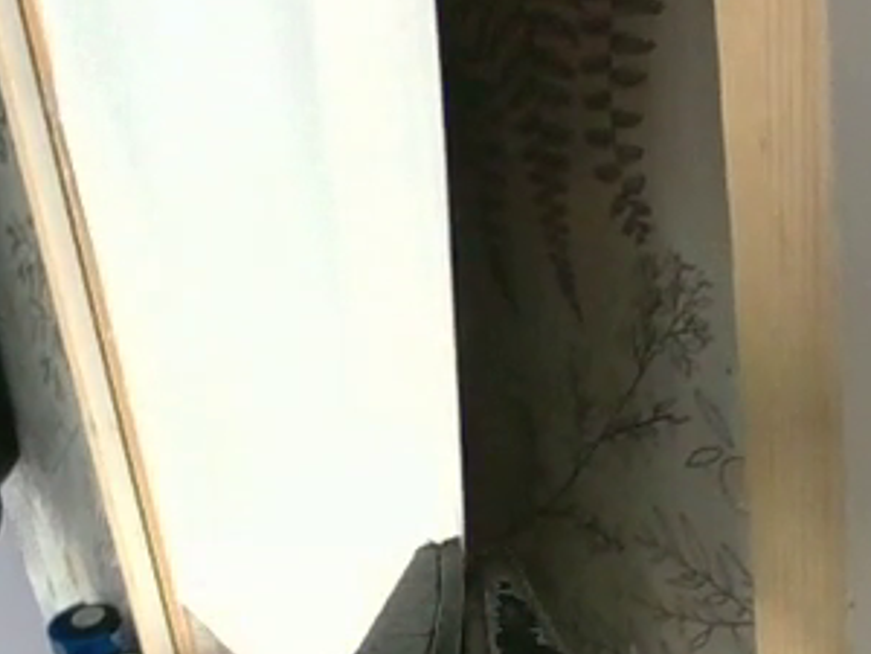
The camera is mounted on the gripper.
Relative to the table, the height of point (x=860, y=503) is 0.7 inches.
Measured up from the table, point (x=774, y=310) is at 0.8 inches.
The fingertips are 2.0 inches off the table.
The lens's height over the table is 4.5 inches.
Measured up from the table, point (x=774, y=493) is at 0.8 inches.
